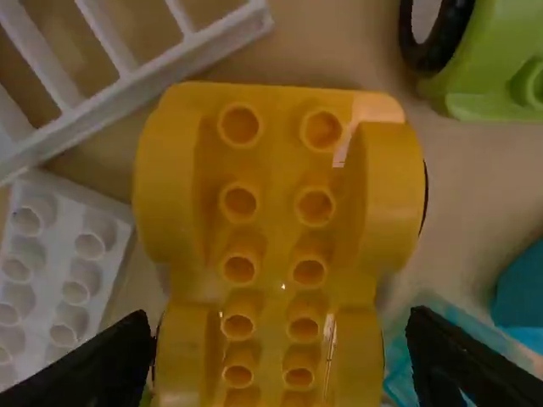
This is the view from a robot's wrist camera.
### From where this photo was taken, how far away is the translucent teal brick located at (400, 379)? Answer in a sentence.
The range from the camera to the translucent teal brick located at (400, 379) is 113 millimetres.

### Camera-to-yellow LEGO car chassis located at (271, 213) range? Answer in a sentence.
The yellow LEGO car chassis located at (271, 213) is at a depth of 75 millimetres.

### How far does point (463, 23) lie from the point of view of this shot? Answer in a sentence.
Relative to the camera, point (463, 23) sits at a depth of 62 millimetres.

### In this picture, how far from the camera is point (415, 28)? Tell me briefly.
From the lens, point (415, 28) is about 75 millimetres away.

